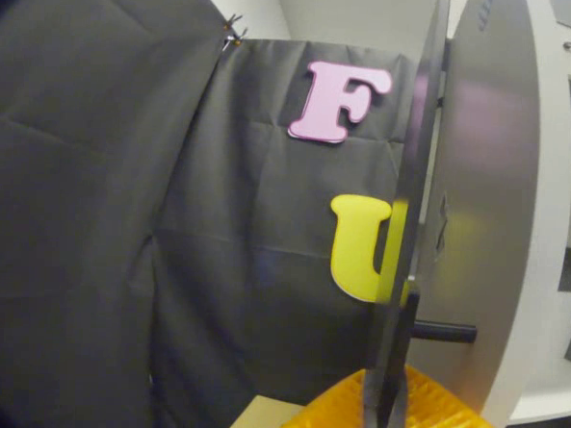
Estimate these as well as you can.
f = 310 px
From the viewpoint of this photo, pixel (562, 188) is 2.8in away.
From the viewpoint of this photo, pixel (343, 313) is 16.1in away.
From the viewpoint of this photo, pixel (349, 401) is 4.0in away.
From the viewpoint of this photo, pixel (342, 179) is 17.9in away.
From the viewpoint of this photo, pixel (241, 135) is 20.3in away.
